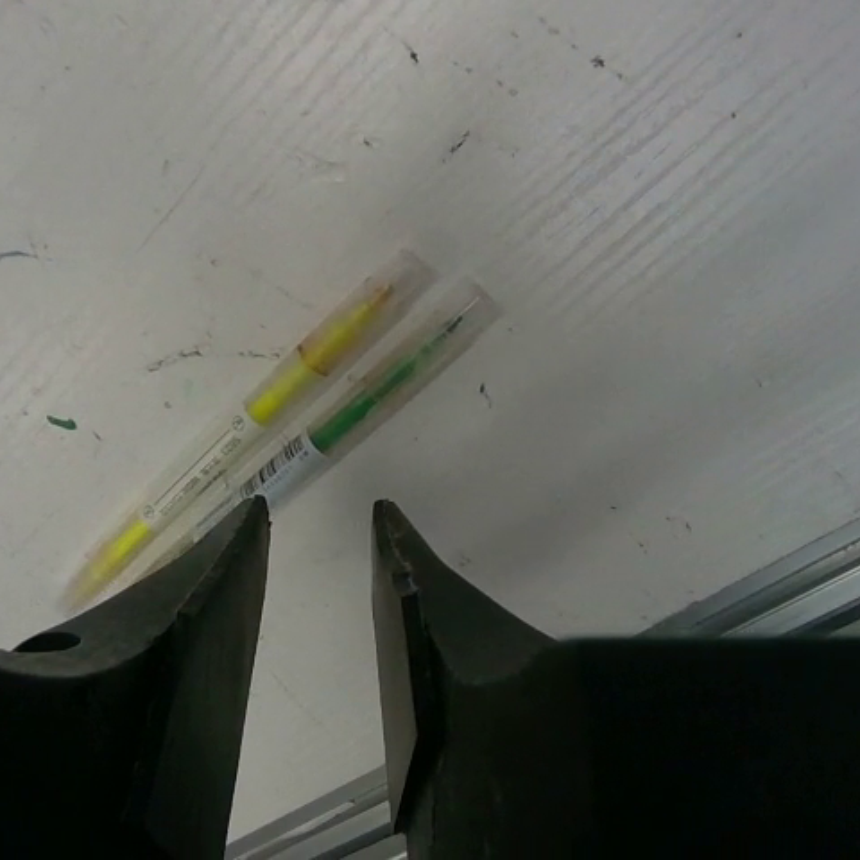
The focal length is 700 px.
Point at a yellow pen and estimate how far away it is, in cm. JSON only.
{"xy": [377, 303], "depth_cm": 16.0}
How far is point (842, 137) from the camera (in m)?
0.130
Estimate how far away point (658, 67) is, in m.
0.129
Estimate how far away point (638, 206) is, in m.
0.142
